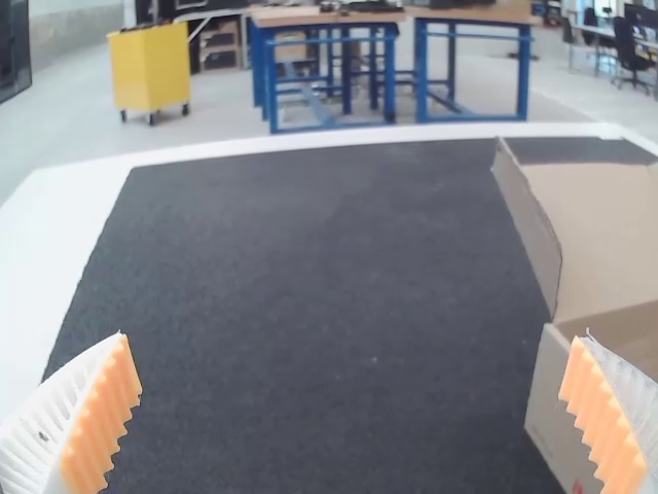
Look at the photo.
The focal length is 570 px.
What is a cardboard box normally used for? It is normally used for storing or shipping things.
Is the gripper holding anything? No, it's empty.
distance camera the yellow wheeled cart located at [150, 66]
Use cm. Around 445.2 centimetres.
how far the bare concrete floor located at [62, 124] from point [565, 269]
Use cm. Around 597.5 centimetres, point to point.
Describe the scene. A gripper with ridged orange pads is over a dark mat with a white border, with an open cardboard box on the right. Behind it is a workshop-like room with blue-framed workbenches and a yellow wheeled cart. Office chairs and desks are at the far right.
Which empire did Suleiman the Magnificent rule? The Ottoman Empire
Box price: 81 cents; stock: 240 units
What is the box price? The box price is 81 cents.
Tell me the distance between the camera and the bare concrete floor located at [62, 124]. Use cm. Looks like 514.7 centimetres.
